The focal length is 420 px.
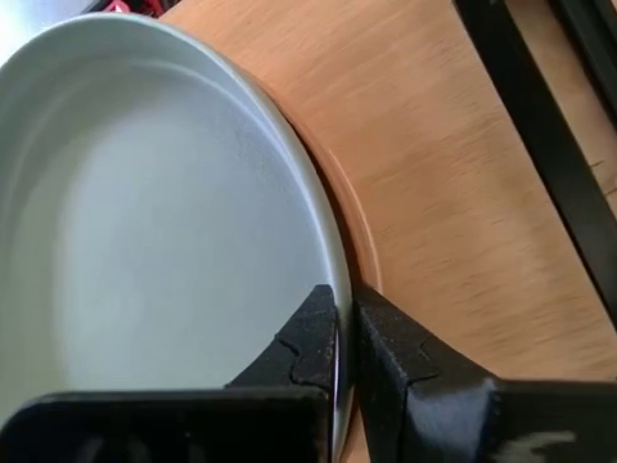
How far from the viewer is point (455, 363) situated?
0.214 ft

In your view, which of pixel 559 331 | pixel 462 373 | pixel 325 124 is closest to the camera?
pixel 462 373

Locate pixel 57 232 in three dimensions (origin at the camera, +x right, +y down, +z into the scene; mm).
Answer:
(-110, 0, 180)

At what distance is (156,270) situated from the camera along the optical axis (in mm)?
161

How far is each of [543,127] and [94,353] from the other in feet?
0.60

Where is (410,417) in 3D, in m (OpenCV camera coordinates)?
(0.015, 0.027, 0.060)

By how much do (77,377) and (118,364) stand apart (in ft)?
0.08

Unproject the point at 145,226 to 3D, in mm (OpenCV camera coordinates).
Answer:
(-64, -2, 162)

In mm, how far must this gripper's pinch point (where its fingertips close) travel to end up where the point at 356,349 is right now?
21

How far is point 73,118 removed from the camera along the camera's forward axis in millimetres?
167

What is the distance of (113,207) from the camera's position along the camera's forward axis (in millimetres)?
168

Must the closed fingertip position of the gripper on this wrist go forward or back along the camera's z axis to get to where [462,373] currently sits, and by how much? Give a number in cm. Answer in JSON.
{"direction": "back", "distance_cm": 4.7}

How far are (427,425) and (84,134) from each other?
0.17 metres

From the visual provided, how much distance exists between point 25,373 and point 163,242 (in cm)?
9.0

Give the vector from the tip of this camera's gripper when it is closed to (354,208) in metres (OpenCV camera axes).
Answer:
(0.008, -0.027, 0.050)

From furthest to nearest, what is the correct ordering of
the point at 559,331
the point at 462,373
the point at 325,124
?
the point at 325,124
the point at 559,331
the point at 462,373

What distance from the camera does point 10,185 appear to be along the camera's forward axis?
17.9cm

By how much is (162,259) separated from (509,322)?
0.13 metres

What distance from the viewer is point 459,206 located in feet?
0.48

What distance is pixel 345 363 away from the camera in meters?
0.09

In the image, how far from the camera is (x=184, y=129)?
0.15 metres

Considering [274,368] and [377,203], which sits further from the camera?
[377,203]

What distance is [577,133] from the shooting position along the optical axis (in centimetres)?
26.5

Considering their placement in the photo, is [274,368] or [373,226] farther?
[373,226]

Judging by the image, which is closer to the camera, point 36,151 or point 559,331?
point 559,331

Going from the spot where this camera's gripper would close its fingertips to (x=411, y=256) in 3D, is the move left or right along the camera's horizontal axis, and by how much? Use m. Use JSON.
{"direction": "right", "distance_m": 0.029}

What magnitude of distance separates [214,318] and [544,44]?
269mm
